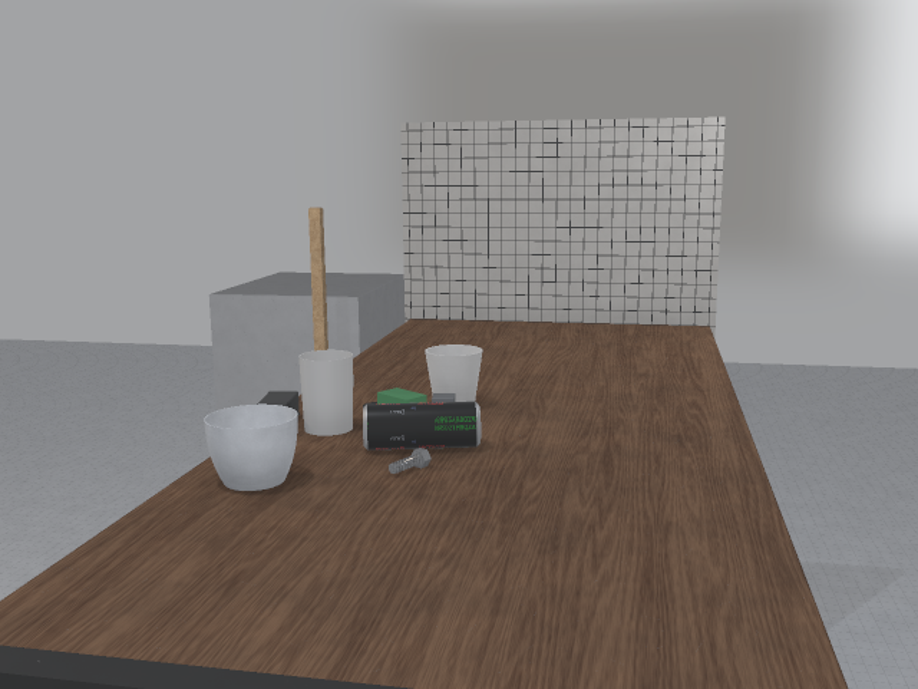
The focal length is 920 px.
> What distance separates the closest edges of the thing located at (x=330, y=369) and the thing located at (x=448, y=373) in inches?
Around 5 in.
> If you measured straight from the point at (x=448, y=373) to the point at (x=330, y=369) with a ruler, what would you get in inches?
Around 7 in.
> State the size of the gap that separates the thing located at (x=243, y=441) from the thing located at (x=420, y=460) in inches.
Around 4 in.
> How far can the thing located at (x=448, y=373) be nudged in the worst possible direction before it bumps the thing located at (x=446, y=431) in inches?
Around 5 in.
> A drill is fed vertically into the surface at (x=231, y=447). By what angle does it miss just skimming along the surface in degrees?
Around 6 deg.
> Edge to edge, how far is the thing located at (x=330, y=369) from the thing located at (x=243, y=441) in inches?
Around 5 in.
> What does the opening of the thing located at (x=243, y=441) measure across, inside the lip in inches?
Around 4 in.
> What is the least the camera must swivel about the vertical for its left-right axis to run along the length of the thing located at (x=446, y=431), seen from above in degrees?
Around 3 deg.
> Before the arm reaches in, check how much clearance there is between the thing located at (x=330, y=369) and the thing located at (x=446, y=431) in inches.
Around 2 in.
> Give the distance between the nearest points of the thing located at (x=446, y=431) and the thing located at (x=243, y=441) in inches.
Around 4 in.
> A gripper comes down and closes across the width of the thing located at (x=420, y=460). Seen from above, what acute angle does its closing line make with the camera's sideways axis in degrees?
Around 40 deg.
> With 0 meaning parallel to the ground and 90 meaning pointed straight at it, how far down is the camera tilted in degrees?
Around 11 deg.
